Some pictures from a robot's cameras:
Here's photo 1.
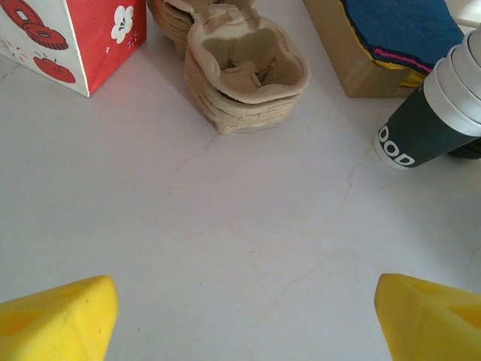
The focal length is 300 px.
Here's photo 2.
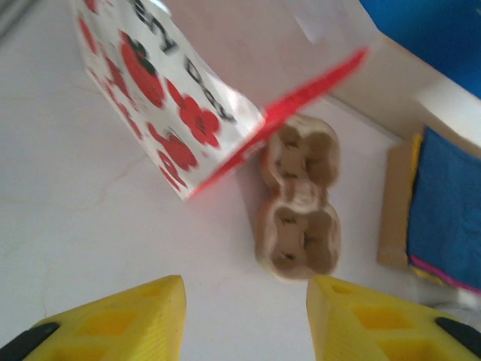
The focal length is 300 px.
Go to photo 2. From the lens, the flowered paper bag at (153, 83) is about 20.7 cm away.
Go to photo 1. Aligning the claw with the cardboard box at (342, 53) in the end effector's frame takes 13.1 cm right and 5.5 cm up.
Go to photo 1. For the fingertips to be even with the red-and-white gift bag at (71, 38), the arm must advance 18.9 cm.
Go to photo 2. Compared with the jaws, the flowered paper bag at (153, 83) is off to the left.
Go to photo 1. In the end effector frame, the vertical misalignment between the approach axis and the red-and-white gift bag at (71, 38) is 7.2 cm up.
